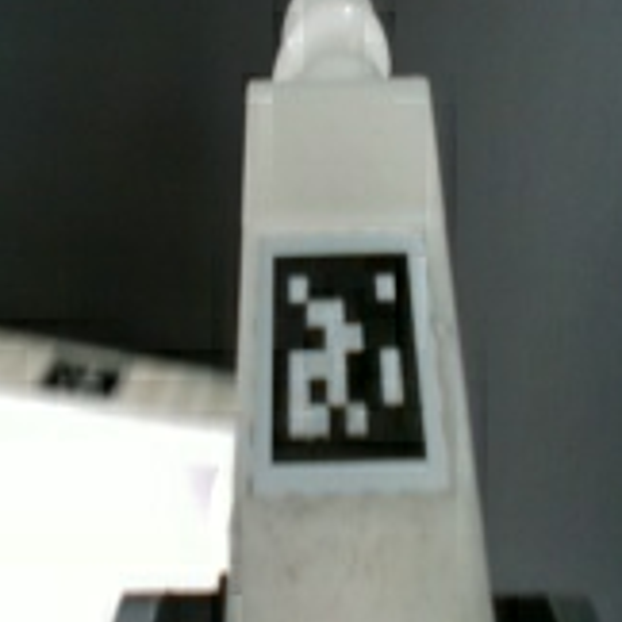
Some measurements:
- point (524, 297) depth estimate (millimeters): 208
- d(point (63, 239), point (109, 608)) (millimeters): 73
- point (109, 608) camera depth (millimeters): 212
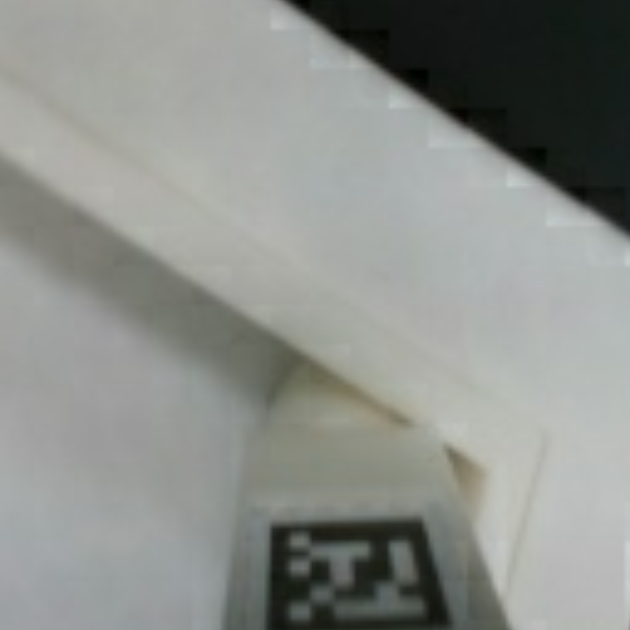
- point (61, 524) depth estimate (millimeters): 159
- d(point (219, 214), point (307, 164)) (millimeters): 15
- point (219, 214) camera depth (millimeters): 125
